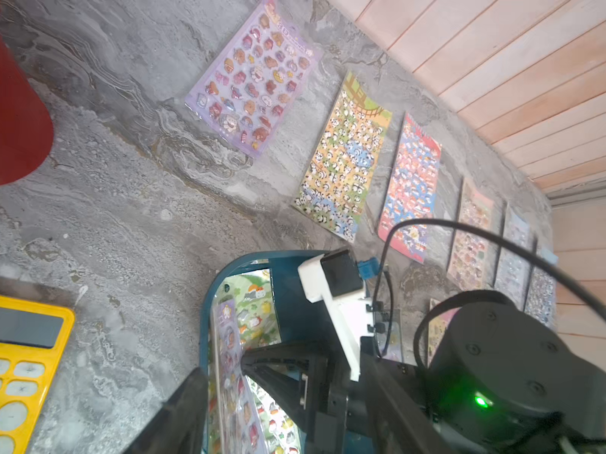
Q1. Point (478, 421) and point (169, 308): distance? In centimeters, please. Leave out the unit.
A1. 23.2

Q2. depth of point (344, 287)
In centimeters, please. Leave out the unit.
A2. 19.7

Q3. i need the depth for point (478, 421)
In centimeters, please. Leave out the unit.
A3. 13.8

